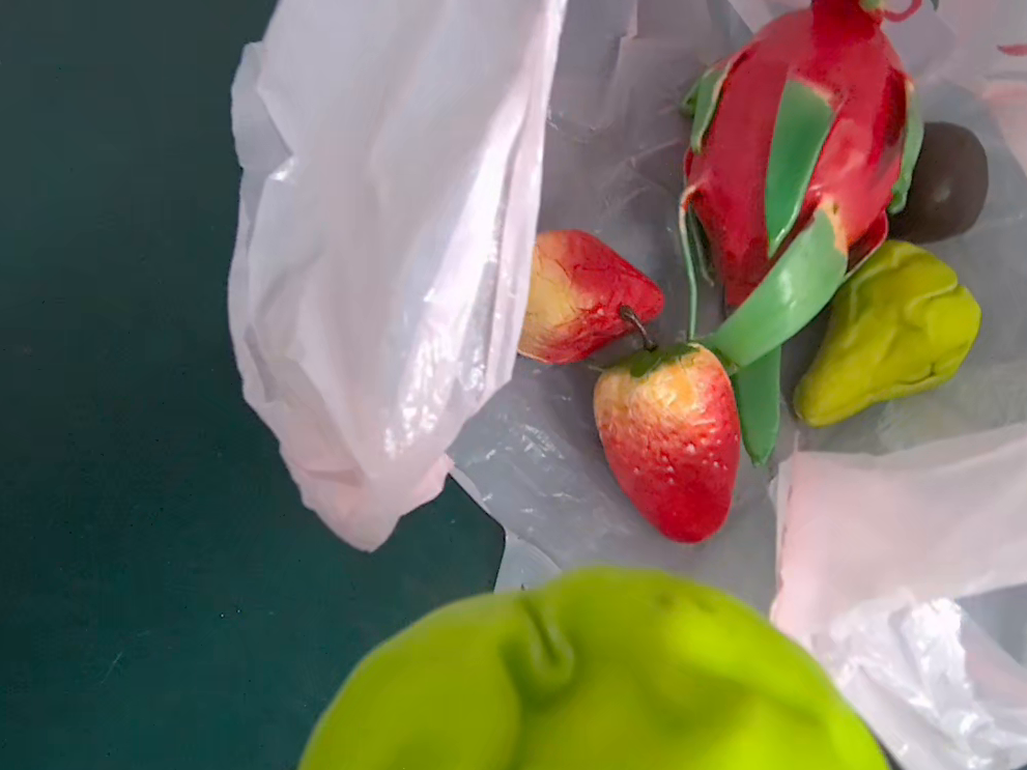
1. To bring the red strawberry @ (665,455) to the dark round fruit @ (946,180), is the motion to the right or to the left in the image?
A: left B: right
B
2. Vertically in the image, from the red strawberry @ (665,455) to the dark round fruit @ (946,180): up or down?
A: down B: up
B
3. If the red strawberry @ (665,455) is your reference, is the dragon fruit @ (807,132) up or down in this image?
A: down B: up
B
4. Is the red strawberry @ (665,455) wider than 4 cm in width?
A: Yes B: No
A
